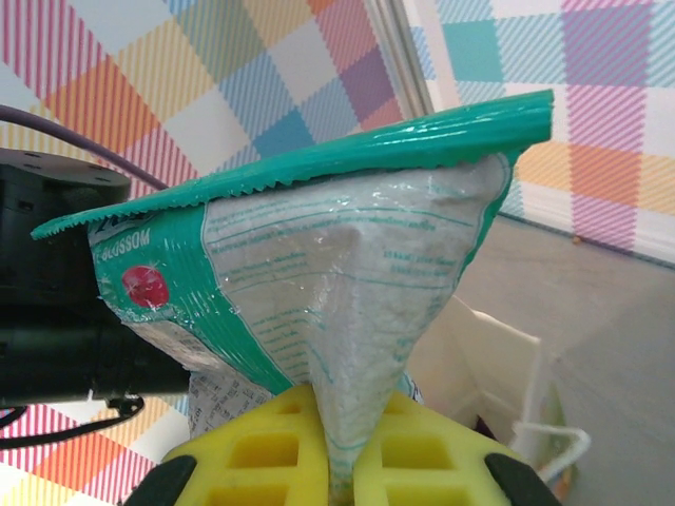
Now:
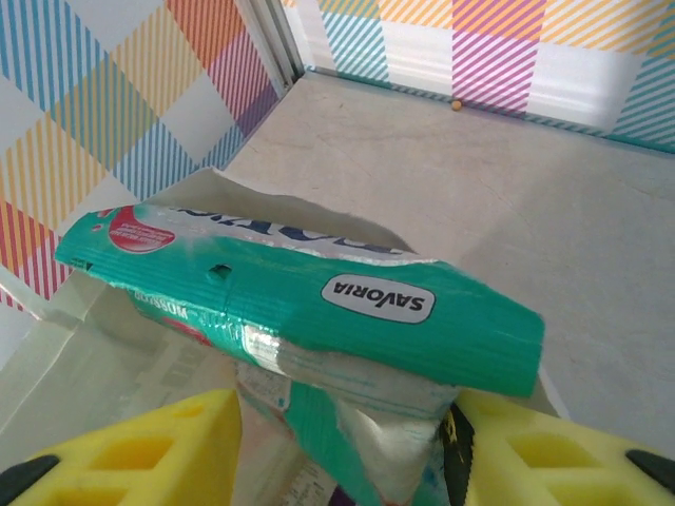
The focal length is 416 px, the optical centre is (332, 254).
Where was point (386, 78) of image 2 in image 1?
[522, 215]
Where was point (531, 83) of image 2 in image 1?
[633, 232]
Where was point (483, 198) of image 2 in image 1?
[588, 311]
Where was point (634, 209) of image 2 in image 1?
out of view
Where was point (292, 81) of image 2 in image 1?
hidden
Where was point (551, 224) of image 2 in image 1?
[641, 336]
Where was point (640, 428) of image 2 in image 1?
out of view
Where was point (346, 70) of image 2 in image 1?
hidden
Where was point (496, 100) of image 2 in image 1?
[608, 240]
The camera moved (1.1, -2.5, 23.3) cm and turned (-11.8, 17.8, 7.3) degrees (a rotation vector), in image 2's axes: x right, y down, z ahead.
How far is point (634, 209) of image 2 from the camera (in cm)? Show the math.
Same point in image 1: out of view, so can't triangulate
Depth ~ 36.9 cm
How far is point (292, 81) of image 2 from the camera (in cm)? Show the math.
Same point in image 1: hidden, so can't triangulate
Depth ~ 62.1 cm
